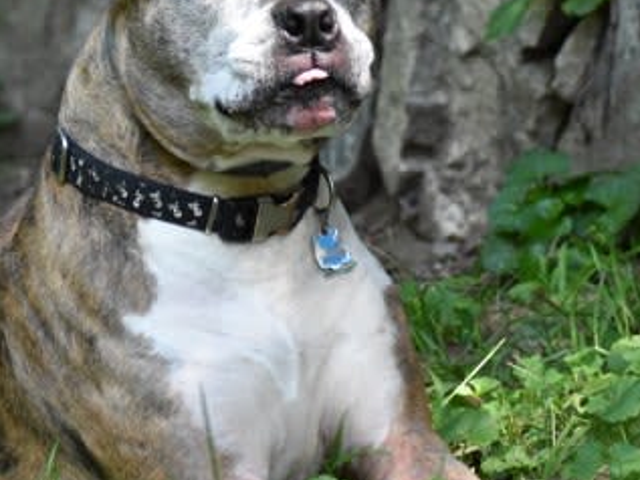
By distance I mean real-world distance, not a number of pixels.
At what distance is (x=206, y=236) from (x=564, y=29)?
1885 millimetres

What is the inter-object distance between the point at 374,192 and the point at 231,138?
2141 mm

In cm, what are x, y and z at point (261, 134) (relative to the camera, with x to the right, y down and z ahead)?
(-10, -18, 337)

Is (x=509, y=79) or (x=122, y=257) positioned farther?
(x=509, y=79)

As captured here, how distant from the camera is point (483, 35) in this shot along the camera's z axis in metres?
5.08

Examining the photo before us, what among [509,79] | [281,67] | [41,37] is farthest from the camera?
[41,37]

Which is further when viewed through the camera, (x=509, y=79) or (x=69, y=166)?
(x=509, y=79)

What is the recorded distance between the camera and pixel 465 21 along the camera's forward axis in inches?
202

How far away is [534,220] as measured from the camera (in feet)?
15.5

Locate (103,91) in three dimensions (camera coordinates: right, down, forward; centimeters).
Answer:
(-39, -27, 359)

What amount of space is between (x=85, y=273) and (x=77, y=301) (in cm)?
5

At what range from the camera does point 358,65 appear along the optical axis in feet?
11.1

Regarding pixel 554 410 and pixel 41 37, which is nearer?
pixel 554 410

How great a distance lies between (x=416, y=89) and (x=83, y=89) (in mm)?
1725

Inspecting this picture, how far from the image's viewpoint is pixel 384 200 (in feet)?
17.9

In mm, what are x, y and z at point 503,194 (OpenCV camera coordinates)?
(442, -110, 4817)

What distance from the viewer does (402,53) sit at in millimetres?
5252

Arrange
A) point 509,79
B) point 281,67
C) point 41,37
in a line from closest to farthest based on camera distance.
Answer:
point 281,67
point 509,79
point 41,37

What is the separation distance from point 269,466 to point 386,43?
6.85 ft

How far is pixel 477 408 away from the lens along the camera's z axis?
3.88 meters

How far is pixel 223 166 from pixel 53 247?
0.35 metres

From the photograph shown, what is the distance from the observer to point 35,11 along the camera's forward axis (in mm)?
6671

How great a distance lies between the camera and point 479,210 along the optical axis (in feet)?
16.9
